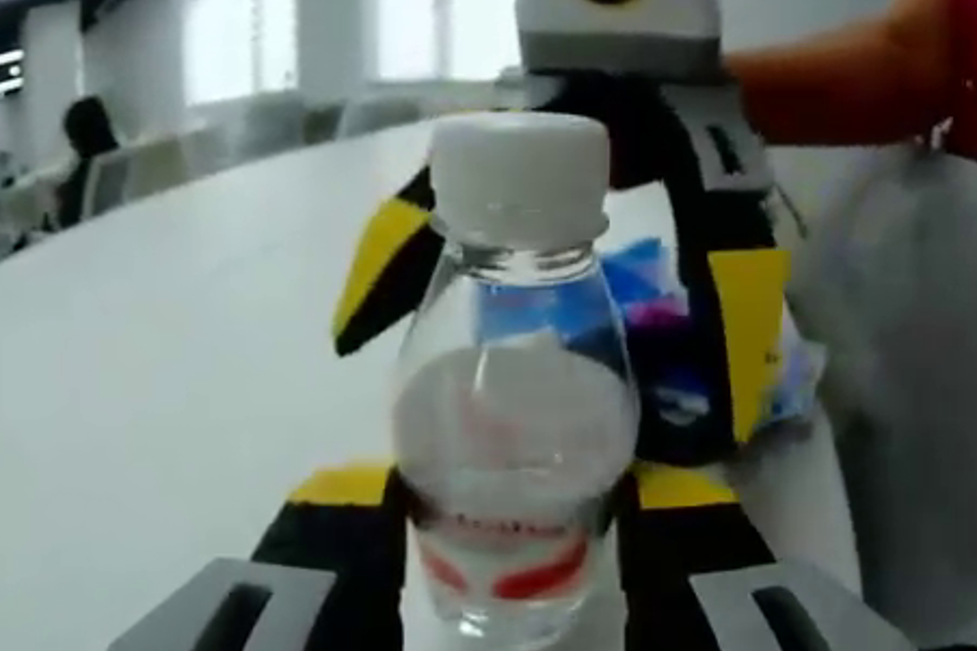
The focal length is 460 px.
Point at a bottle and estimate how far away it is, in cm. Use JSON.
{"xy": [515, 409], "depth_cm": 8.1}
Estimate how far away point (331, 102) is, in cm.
274.3
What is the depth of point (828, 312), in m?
0.333
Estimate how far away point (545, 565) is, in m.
0.089
